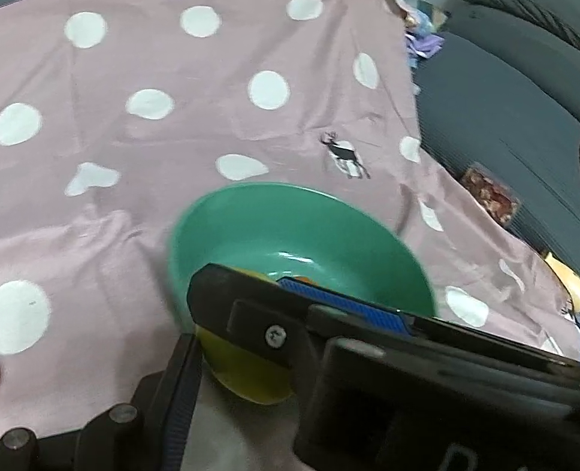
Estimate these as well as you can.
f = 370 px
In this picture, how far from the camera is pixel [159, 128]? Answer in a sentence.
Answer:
The estimated depth of pixel [159, 128] from the camera is 47.6 cm.
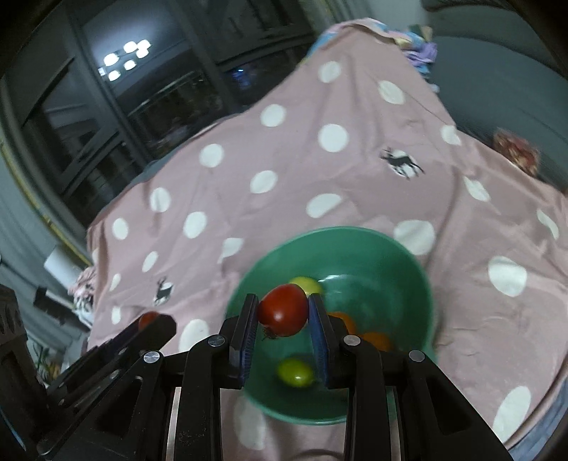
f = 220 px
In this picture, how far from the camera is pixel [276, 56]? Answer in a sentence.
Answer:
The estimated depth of pixel [276, 56] from the camera is 98.8 cm.
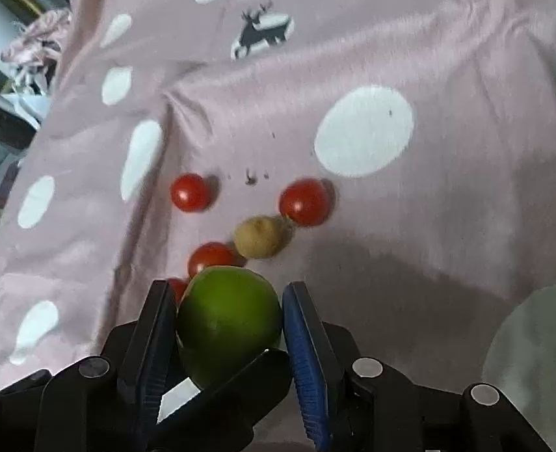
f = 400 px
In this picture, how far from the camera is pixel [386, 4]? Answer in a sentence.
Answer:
The estimated depth of pixel [386, 4] from the camera is 28.3 cm.
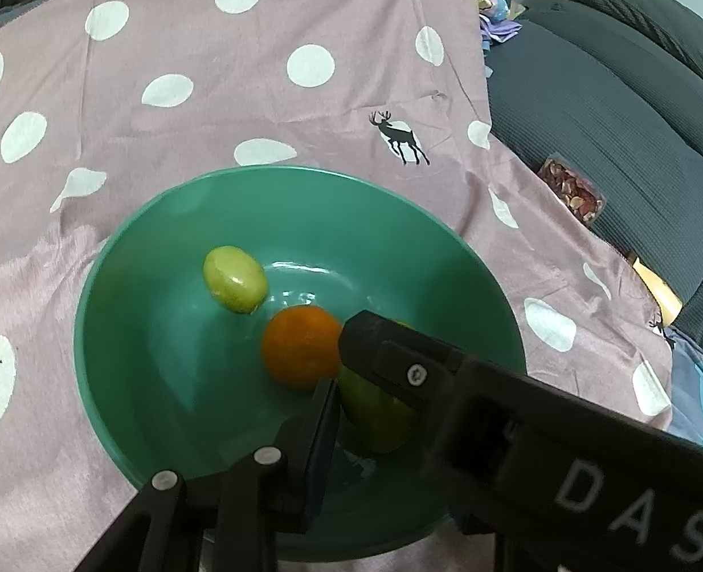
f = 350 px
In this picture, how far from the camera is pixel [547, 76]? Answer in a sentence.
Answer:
The estimated depth of pixel [547, 76] from the camera is 52.4 cm.
